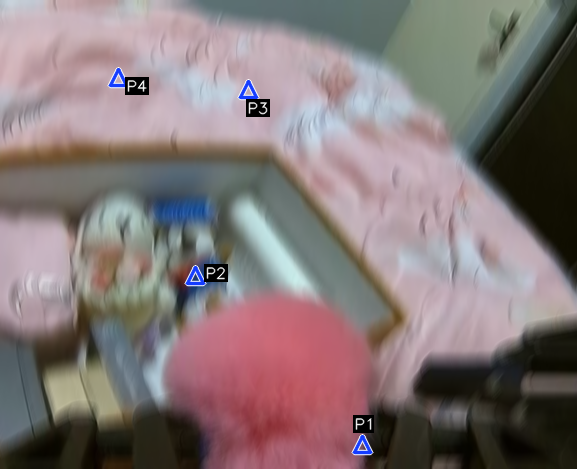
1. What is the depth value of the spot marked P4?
approx. 60.0 cm
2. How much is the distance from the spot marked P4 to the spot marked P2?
approx. 44.4 cm
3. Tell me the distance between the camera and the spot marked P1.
approx. 9.2 cm
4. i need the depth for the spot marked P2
approx. 33.8 cm
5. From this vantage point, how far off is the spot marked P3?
approx. 80.7 cm
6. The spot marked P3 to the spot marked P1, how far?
approx. 80.3 cm
